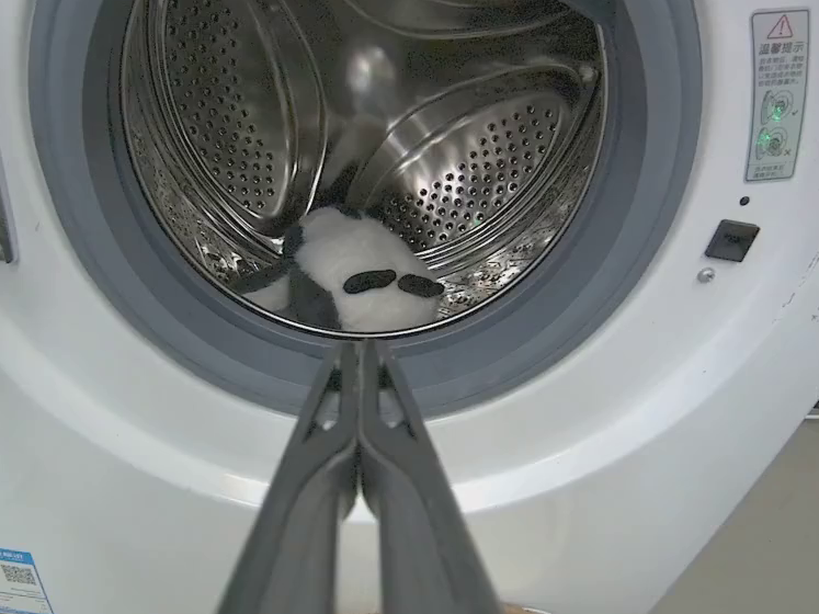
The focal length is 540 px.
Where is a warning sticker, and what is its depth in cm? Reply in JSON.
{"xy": [784, 24], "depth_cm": 23.3}
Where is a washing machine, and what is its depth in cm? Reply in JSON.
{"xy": [19, 136], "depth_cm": 27.4}
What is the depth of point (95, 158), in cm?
29.3
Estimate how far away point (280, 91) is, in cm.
62.6
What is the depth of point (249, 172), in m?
0.662
